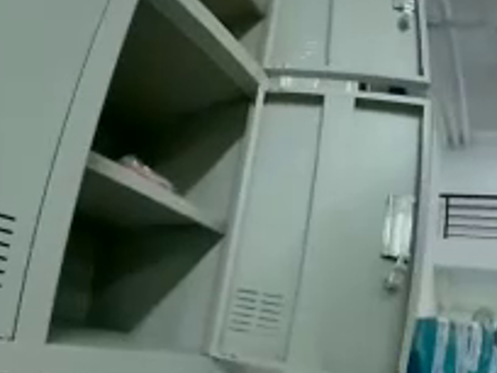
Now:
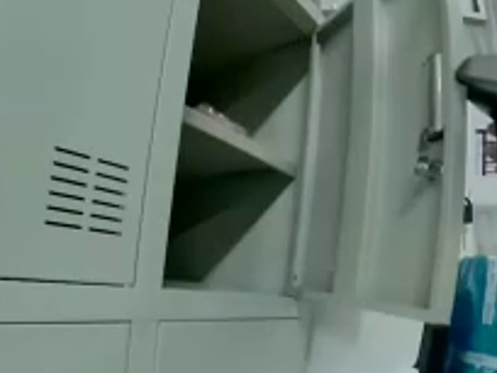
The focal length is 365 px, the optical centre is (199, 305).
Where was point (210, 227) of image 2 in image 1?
[139, 280]
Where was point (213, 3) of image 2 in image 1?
[151, 57]
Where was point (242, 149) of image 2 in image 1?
[167, 205]
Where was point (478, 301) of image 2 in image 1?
[426, 362]
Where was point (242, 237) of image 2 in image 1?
[169, 291]
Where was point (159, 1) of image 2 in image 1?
[72, 53]
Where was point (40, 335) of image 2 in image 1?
out of view
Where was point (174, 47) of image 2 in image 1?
[82, 100]
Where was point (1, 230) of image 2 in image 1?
out of view
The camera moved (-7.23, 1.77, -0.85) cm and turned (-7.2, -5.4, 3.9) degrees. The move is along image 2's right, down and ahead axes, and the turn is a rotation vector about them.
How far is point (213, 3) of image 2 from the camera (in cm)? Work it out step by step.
In image 1: (151, 57)
Lens distortion: too large to triangulate
Estimated depth ~ 44.6 cm
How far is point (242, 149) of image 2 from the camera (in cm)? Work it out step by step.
In image 1: (167, 205)
Lens distortion: too large to triangulate
Estimated depth ~ 47.5 cm
